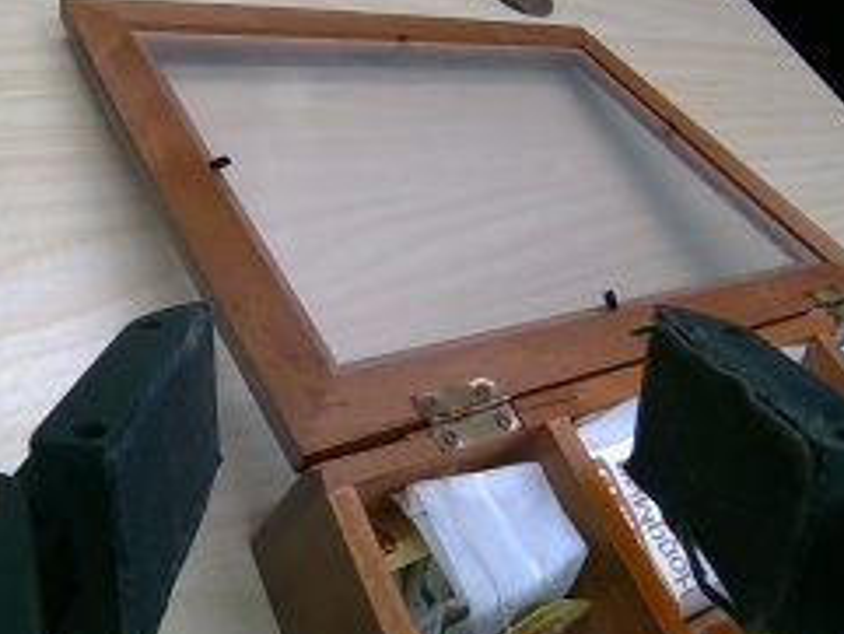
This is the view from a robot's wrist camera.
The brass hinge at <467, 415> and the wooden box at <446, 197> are 13.9cm apart.
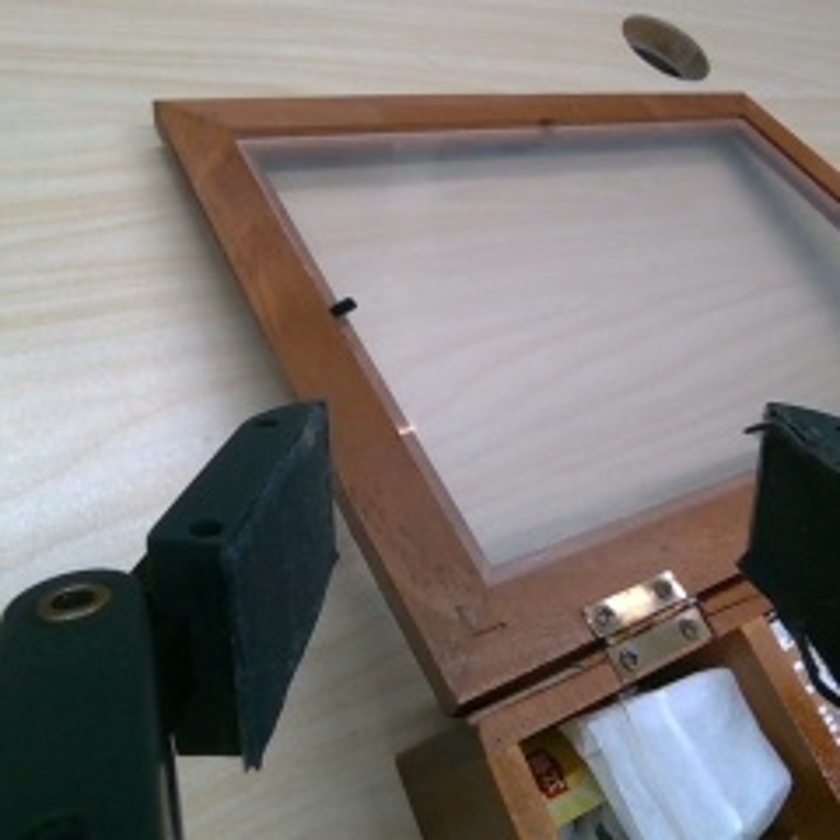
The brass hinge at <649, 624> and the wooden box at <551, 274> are 14.7cm apart.
